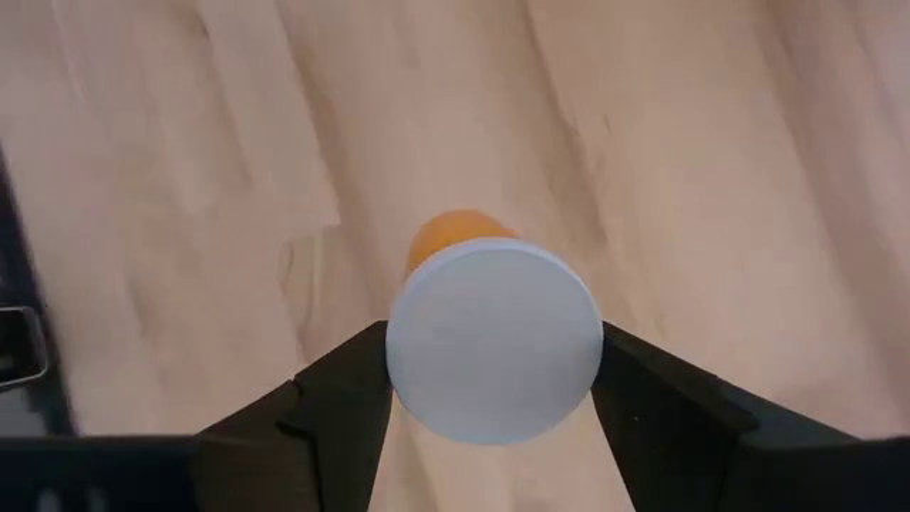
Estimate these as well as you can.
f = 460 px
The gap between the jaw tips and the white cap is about 2.2 centimetres.
